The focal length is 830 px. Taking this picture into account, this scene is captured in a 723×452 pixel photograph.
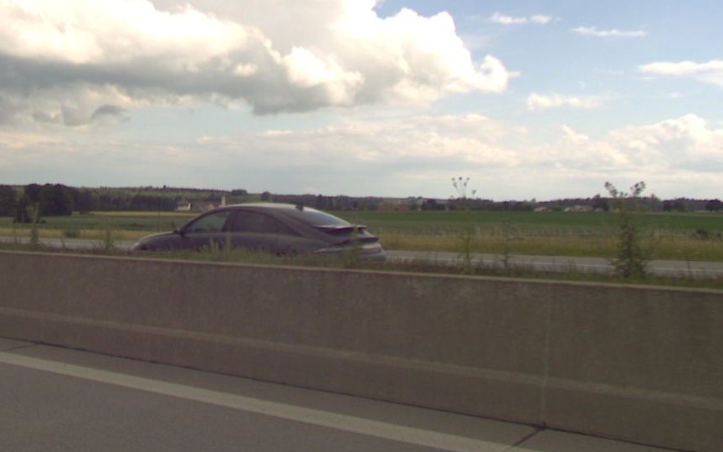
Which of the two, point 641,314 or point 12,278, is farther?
point 12,278

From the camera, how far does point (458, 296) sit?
6144 millimetres

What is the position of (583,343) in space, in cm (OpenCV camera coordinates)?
(134, 70, 566)

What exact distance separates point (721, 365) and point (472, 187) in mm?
2933

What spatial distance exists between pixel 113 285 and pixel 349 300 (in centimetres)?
257

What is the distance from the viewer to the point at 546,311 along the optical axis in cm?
581

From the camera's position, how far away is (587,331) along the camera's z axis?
224 inches

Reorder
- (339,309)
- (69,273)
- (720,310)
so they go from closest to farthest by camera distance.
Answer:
(720,310)
(339,309)
(69,273)

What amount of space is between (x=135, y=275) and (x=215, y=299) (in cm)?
104

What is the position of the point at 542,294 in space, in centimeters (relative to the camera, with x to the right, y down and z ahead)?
(114, 43, 587)

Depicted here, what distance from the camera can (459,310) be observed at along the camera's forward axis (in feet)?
20.0

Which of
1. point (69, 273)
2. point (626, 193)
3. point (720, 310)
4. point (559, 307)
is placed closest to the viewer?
point (720, 310)

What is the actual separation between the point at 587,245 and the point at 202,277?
18.9 feet

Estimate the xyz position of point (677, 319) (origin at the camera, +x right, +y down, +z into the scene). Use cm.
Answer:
(181, 53, 549)

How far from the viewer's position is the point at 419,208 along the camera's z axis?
12.6m

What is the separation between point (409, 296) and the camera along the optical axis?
6305 mm

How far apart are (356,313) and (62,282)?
3.35m

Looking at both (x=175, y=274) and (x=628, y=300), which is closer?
(x=628, y=300)

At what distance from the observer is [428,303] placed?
622cm

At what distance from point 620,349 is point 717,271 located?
33.2 inches

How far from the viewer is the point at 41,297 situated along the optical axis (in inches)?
326

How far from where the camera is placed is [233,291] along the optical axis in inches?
280

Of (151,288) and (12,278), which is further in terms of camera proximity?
(12,278)
